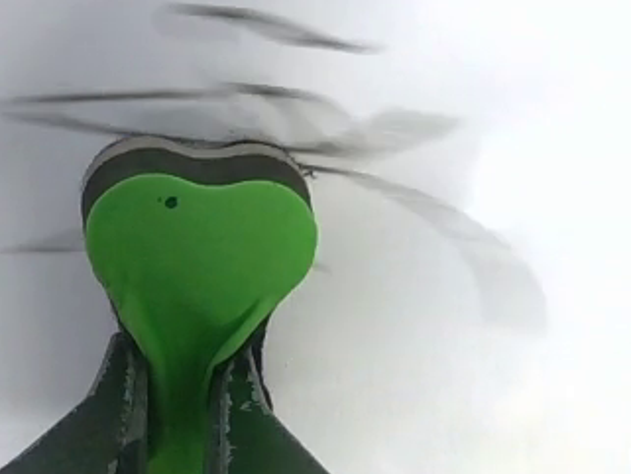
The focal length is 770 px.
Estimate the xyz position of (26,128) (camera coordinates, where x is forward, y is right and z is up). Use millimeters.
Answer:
(141, -55, 21)

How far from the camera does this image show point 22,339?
16.0 centimetres

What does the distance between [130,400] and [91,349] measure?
62mm

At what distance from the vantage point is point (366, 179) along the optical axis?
0.459 ft

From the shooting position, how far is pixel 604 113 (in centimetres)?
14.3

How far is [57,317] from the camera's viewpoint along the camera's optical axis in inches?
6.23

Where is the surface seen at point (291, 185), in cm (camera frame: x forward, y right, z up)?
(11.6, -0.4, 0.8)

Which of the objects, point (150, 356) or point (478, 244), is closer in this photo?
point (150, 356)

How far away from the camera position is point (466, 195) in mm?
145

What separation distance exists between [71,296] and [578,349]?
104mm

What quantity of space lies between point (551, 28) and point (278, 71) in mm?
47

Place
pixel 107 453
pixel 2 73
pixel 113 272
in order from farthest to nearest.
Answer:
1. pixel 2 73
2. pixel 113 272
3. pixel 107 453

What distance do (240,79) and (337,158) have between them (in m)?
0.022

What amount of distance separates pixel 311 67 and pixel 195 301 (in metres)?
0.045

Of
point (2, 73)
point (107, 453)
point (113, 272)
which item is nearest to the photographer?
point (107, 453)

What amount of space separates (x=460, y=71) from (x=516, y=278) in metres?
0.042

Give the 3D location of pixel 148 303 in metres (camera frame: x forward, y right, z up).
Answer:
(0.117, -0.026, -0.010)

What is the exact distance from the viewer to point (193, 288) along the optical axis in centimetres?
11.7

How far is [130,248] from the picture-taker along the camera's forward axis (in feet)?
0.370

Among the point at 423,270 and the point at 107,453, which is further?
the point at 423,270

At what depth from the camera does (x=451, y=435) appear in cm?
16.4

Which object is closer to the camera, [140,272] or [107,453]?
[107,453]

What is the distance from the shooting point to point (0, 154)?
0.474 feet
